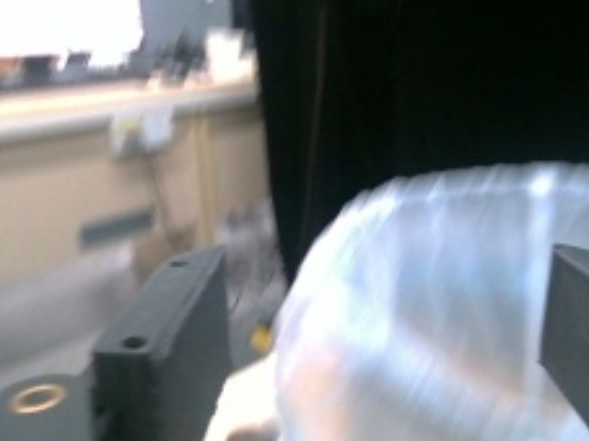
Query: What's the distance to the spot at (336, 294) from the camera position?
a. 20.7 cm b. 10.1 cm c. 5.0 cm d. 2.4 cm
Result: a
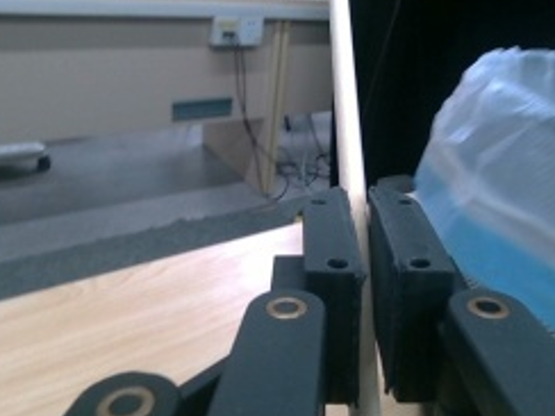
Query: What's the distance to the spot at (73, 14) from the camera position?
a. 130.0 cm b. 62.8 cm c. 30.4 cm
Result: a
